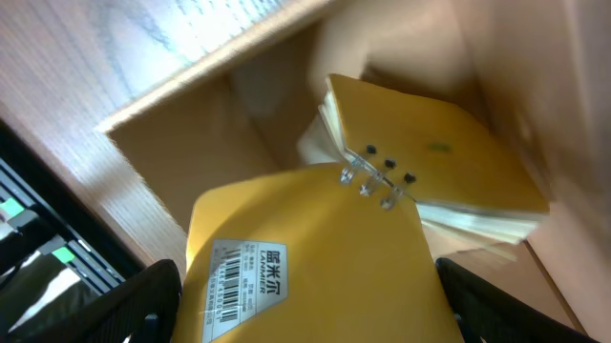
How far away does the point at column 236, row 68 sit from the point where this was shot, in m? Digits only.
0.189

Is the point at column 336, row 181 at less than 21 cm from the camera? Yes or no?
Yes

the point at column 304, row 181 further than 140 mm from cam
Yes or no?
No

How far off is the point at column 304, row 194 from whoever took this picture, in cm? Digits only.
10.4

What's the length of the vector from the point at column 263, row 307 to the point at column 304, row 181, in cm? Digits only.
4.5

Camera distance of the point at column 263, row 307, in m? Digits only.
0.079

